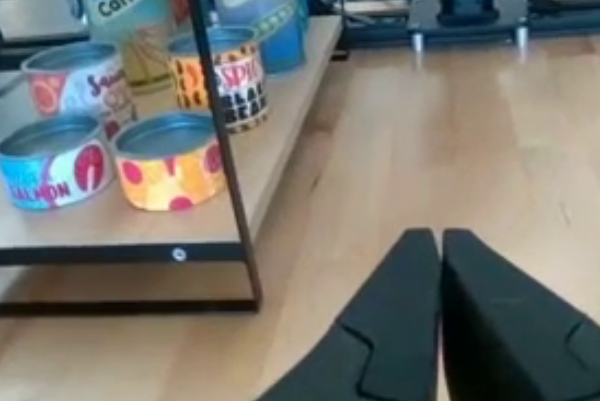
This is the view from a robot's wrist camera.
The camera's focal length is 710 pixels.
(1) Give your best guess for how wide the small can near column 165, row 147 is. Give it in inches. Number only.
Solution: 2.3
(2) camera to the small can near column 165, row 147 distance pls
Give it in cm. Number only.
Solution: 39.9
